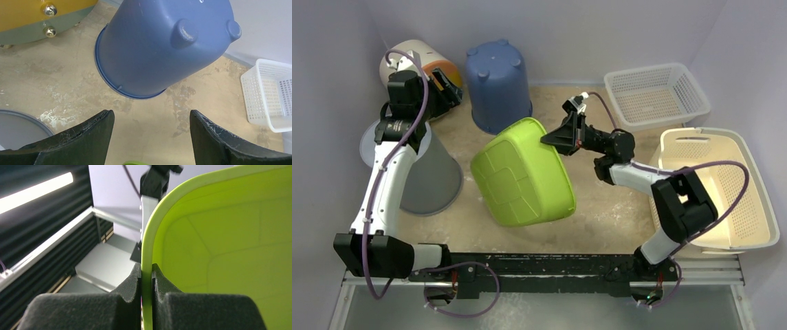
Q: Where along the depth axis is the surface at 239,77, counting from the camera?
A: ~70.9 cm
Q: Estimate the camera's range to the surface at 198,154.
A: ~11.2 cm
Q: Can you see whether the surface at 151,45 or the surface at 139,144 is farther from the camera?
A: the surface at 139,144
Q: how far the surface at 239,77 from the surface at 139,144
A: ~50.5 cm
Q: For this image, determine the depth of the surface at 147,120.
A: ~48.8 cm
Q: The surface at 255,100 — depth?
A: ~62.5 cm
Q: depth of the surface at 279,24
A: ~52.9 cm
Q: How far is the surface at 147,120 from the surface at 279,24?
A: ~50.9 cm
